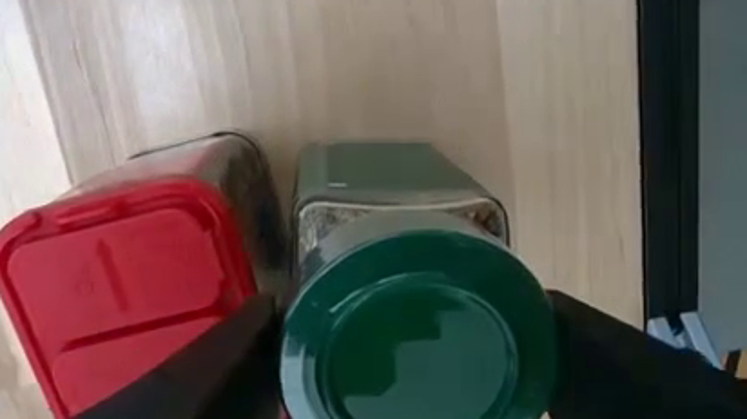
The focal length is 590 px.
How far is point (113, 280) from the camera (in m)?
0.109
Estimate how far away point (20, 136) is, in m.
0.180
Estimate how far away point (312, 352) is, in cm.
8.6
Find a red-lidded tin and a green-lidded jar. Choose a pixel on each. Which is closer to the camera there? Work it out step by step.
Red-lidded tin: pixel (131, 262), depth ~ 10.8 cm
Green-lidded jar: pixel (417, 340), depth ~ 8.6 cm
Comparison: 8.6 < 10.8
Answer: green-lidded jar
